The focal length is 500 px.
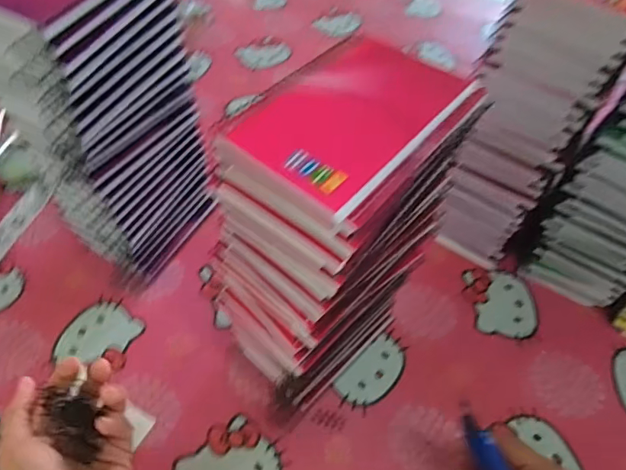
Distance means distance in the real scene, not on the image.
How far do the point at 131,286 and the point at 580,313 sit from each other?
1.543ft

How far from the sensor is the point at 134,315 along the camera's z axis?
0.500 metres

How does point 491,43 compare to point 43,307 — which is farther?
point 43,307

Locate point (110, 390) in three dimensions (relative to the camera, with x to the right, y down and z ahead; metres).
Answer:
(-0.137, 0.105, 0.334)

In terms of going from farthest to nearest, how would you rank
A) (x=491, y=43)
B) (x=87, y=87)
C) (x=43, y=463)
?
1. (x=491, y=43)
2. (x=87, y=87)
3. (x=43, y=463)

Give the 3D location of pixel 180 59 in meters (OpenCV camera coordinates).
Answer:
(-0.116, -0.153, 0.432)

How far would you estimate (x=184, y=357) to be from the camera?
47.8cm

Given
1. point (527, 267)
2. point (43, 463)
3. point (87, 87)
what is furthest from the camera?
point (527, 267)

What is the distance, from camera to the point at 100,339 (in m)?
0.483

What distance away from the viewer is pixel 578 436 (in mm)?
450

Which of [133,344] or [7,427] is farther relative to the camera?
[133,344]

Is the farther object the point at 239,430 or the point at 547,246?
the point at 547,246

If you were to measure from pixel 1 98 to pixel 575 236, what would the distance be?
1.686 ft

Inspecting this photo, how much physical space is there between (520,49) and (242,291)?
0.952 feet

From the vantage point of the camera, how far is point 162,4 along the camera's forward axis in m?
0.390

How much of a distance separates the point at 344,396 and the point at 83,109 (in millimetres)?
327

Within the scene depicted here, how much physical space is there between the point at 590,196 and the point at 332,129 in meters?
0.306

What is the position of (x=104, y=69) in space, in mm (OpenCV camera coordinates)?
(-150, -119, 355)

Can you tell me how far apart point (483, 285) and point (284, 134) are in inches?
14.40

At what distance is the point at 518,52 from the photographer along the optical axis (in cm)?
40.4

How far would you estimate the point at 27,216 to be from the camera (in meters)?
0.563

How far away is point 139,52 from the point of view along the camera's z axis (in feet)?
1.266

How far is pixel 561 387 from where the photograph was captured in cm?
47.7
